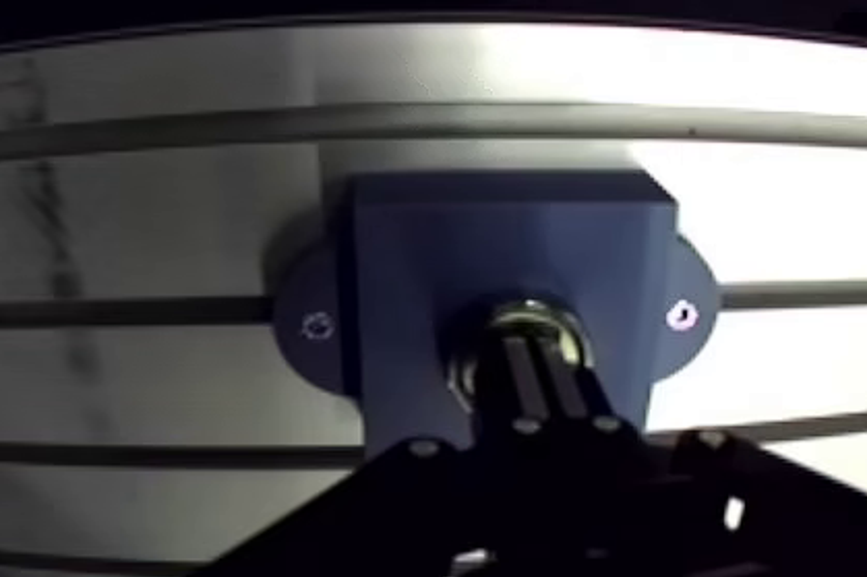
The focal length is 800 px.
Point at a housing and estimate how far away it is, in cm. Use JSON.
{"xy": [447, 249], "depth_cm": 17.7}
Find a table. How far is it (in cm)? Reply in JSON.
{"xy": [843, 207], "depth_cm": 20.0}
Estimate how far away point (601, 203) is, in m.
0.174
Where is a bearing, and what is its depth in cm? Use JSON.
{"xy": [514, 325], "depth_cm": 17.7}
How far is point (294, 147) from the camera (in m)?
0.191
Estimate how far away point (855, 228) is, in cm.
20.3
